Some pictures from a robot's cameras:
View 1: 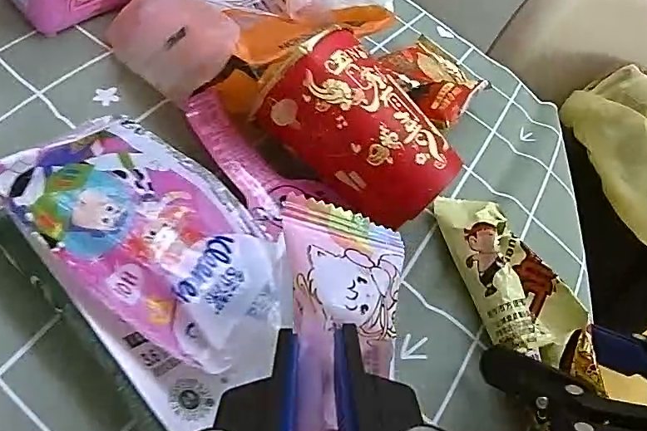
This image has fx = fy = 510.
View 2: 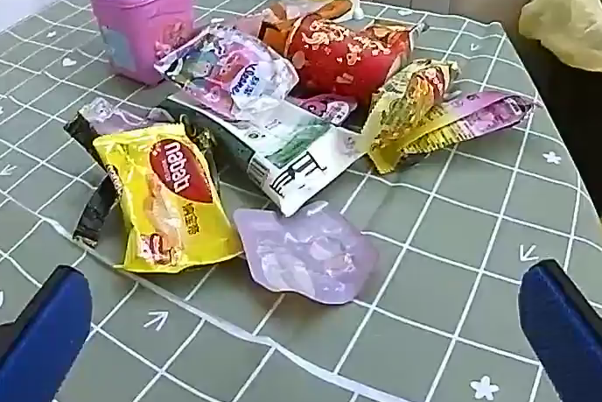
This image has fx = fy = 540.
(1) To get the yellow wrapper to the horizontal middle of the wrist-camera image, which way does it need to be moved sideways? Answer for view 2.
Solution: right
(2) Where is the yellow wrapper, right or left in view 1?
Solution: right
